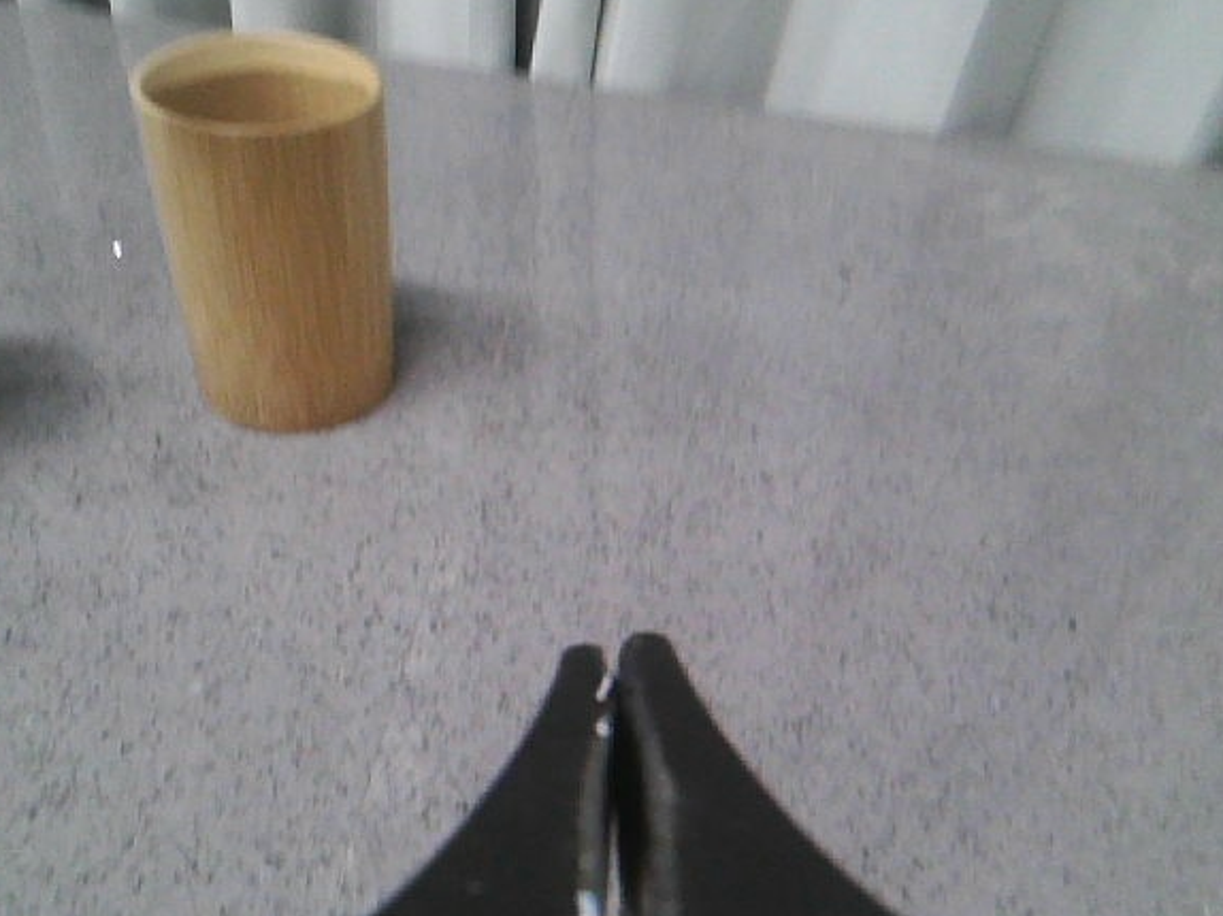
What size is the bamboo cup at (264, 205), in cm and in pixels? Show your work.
True size ~ 14.6 cm
Edge pixels: (254, 34), (278, 428)
Apparent size = sqrt((278 - 254)**2 + (428 - 34)**2) = 395 px
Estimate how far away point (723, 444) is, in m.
0.441
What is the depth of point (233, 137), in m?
0.332
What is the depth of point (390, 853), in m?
0.293
